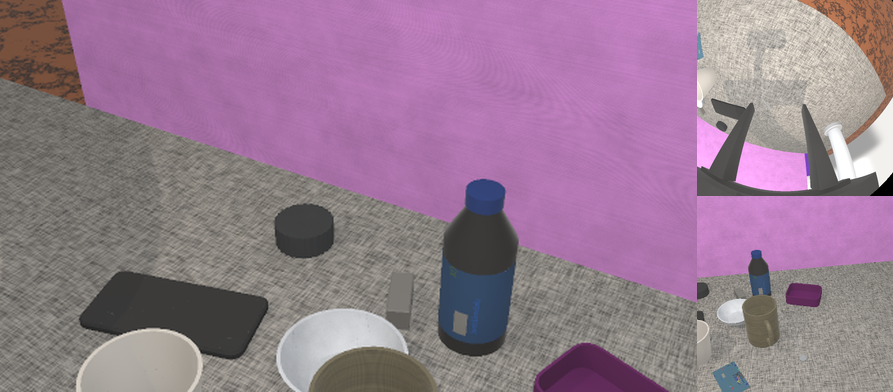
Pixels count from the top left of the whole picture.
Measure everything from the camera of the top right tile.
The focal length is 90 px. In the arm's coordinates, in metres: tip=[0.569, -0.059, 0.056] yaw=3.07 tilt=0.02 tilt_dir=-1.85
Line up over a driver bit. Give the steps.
Driver bit: pixel (766, 104)
Where the gripper would land: (780, 78)
Gap right in the picture ≈ -0.043 m
Gap up in the picture ≈ -0.079 m
Picture right, in the arm's axes = (cos(yaw), sin(yaw)) = (cos(3.07), sin(3.07)) = (-0.997, 0.072)
Picture up, in the arm's axes = (-sin(yaw), cos(yaw)) = (-0.072, -0.997)
Move = gap right × picture right + gap up × picture up = -0.043 × (-0.997, 0.072) + (-0.079) × (-0.072, -0.997) = (0.049, 0.076) m
Target = tip + move = (0.569, -0.059) + (0.049, 0.076) = (0.618, 0.017) m
Length of the move = √(0.049² + 0.076²) = 0.090 m
Lined up before moving (within 0.02 m)? 0.090 ≥ 0.02, so no
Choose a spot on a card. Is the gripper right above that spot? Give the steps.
Card: pixel (697, 47)
Where the gripper would land: (780, 78)
Gap right in the picture ≈ -0.268 m
Gap up in the picture ≈ 0.121 m
Picture right, in the arm's axes = (cos(yaw), sin(yaw)) = (cos(3.07), sin(3.07)) = (-0.997, 0.072)
Picture up, in the arm's axes = (-sin(yaw), cos(yaw)) = (-0.072, -0.997)
Move = gap right × picture right + gap up × picture up = -0.268 × (-0.997, 0.072) + 0.121 × (-0.072, -0.997) = (0.258, -0.140) m
Target = tip + move = (0.569, -0.059) + (0.258, -0.140) = (0.827, -0.199) m
Length of the move = √(0.258² + (-0.140)²) = 0.294 m
Lined up (within 0.02 m)? 0.294 ≥ 0.02, so no
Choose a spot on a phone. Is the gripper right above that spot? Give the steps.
Phone: pixel (727, 109)
Where the gripper would land: (780, 78)
Gap right in the picture ≈ -0.195 m
Gap up in the picture ≈ -0.114 m
Picture right, in the arm's axes = (cos(yaw), sin(yaw)) = (cos(3.07), sin(3.07)) = (-0.997, 0.072)
Picture up, in the arm's axes = (-sin(yaw), cos(yaw)) = (-0.072, -0.997)
Move = gap right × picture right + gap up × picture up = -0.195 × (-0.997, 0.072) + (-0.114) × (-0.072, -0.997) = (0.203, 0.100) m
Target = tip + move = (0.569, -0.059) + (0.203, 0.100) = (0.772, 0.041) m
Length of the move = √(0.203² + 0.100²) = 0.226 m
Lined up (within 0.02 m)? 0.226 ≥ 0.02, so no
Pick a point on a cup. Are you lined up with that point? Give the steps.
Cup: pixel (703, 80)
Where the gripper would land: (780, 78)
Gap right in the picture ≈ -0.190 m
Gap up in the picture ≈ 0.026 m, after correcting for the viewing angle (in raw pixels, the point is below the landing spot)
Picture right, in the arm's axes = (cos(yaw), sin(yaw)) = (cos(3.07), sin(3.07)) = (-0.997, 0.072)
Picture up, in the arm's axes = (-sin(yaw), cos(yaw)) = (-0.072, -0.997)
Move = gap right × picture right + gap up × picture up = -0.190 × (-0.997, 0.072) + 0.026 × (-0.072, -0.997) = (0.188, -0.040) m
Target = tip + move = (0.569, -0.059) + (0.188, -0.040) = (0.757, -0.099) m
Length of the move = √(0.188² + (-0.040)²) = 0.192 m
Lined up (within 0.02 m)? 0.192 ≥ 0.02, so no
